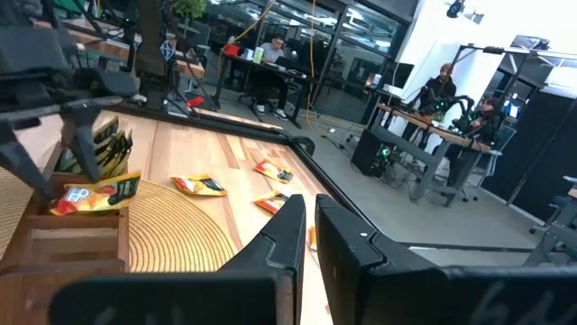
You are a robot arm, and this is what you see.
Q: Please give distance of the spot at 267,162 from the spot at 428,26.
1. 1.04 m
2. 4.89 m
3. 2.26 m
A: 2
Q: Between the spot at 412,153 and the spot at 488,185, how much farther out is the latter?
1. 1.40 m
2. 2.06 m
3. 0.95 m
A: 1
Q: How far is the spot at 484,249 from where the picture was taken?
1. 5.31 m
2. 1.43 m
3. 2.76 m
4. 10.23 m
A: 3
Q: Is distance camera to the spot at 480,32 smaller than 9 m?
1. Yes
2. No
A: 1
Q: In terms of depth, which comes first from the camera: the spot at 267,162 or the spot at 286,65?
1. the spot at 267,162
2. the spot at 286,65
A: 1
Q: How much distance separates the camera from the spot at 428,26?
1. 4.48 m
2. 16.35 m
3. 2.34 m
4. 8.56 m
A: 1
